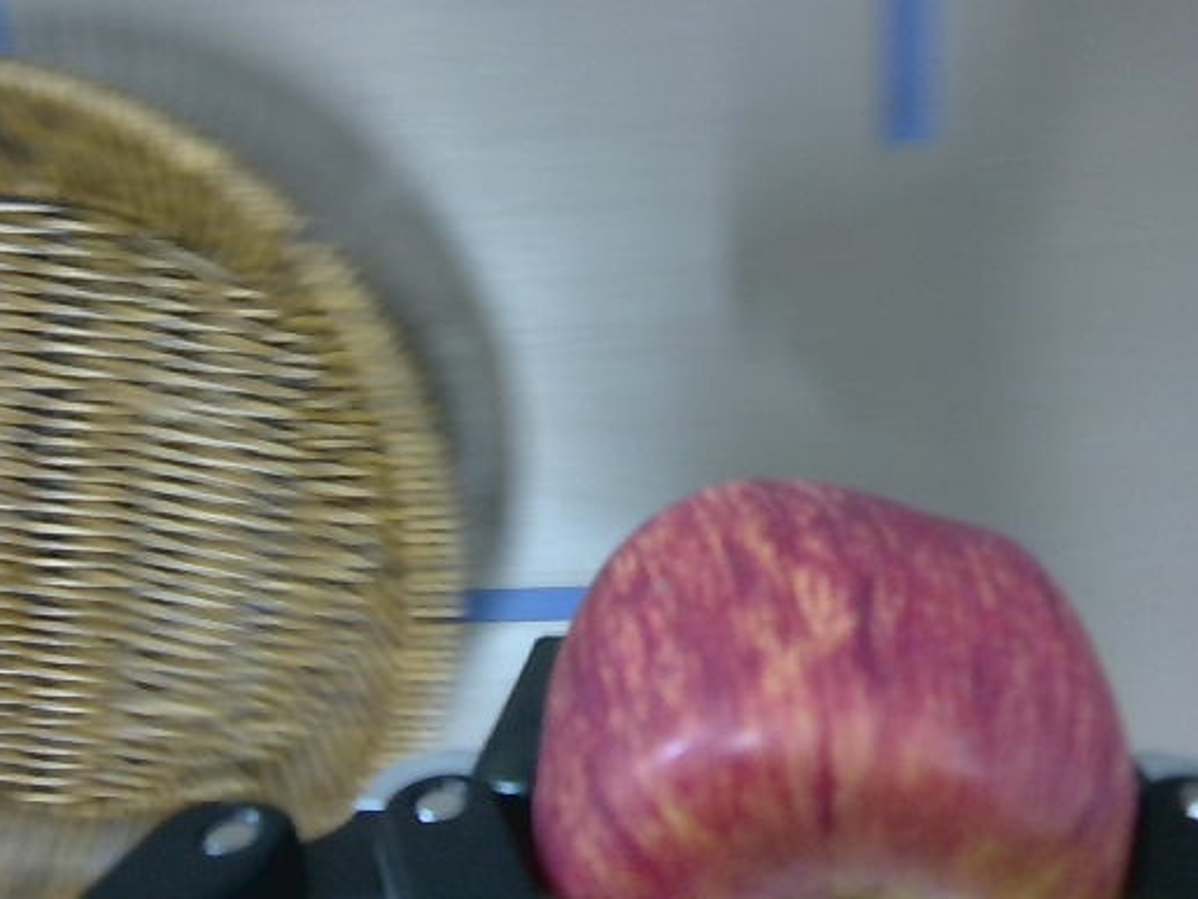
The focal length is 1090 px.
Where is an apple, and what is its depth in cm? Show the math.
Location: (826, 690)
Endpoints: (548, 689), (1108, 689)
Apparent size = 1108 - 548 = 560 px
Actual size: about 6.0 cm
Distance from the camera = focal length * actual size / apparent size = 1090 * 6.0 / 560 = 11.7 cm
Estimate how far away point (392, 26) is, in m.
0.28
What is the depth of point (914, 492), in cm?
30.1
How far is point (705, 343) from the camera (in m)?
0.29
